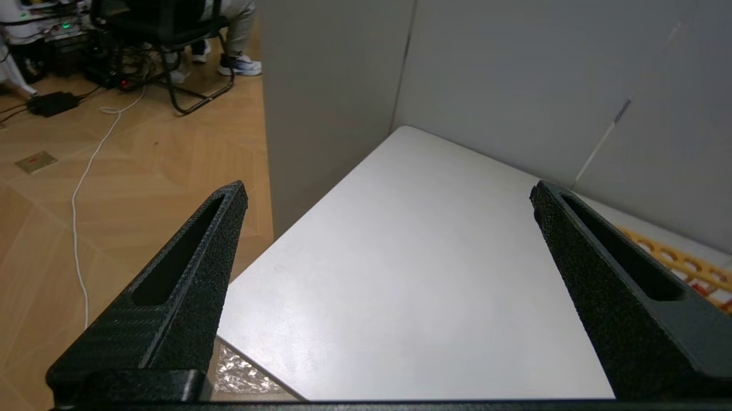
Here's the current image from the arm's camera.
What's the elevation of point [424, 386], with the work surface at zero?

0.0 centimeters

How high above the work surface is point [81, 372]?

37.0 centimeters

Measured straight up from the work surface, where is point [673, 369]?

37.6 centimeters

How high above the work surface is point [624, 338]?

36.7 centimeters

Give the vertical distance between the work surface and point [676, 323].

37.8 centimeters

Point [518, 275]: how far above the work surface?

0.0 centimeters

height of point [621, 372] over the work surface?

36.1 centimeters

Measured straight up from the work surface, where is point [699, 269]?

8.4 centimeters

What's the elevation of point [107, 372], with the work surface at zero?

37.1 centimeters

